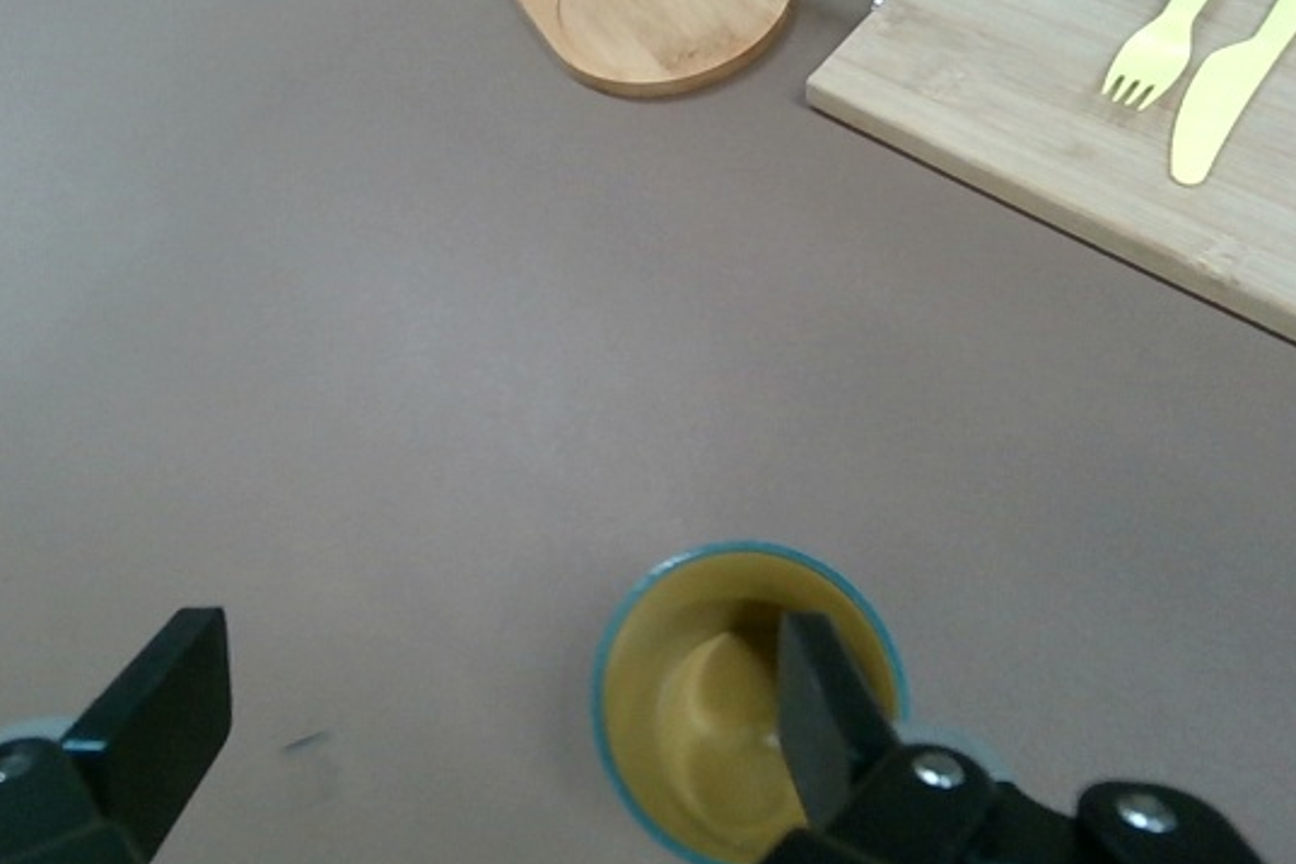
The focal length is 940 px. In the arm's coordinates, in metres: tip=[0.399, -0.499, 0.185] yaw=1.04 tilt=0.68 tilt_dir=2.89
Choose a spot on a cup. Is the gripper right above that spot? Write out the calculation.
Cup: at (686, 705)
Going straight down, the gripper lands at: (614, 743)
Offset right in the image ≈ 0.018 m
Offset up in the image ≈ 0.011 m
Image right, in the arm's axes = (cos(yaw), sin(yaw)) = (cos(1.04), sin(1.04)) = (0.506, 0.862)
Image up, in the arm's axes = (-sin(yaw), cos(yaw)) = (-0.862, 0.506)
Move = offset right * image right + offset up * image up = 0.018 * (0.506, 0.862) + 0.011 * (-0.862, 0.506) = (0.000, 0.021) m
Target = tip + move = (0.399, -0.499) + (0.000, 0.021) = (0.399, -0.478) m
Length of the move = sqrt(0.000^2 + 0.021^2) = 0.021 m
Lined up (within 0.02 m)? 0.021 >= 0.02, so no
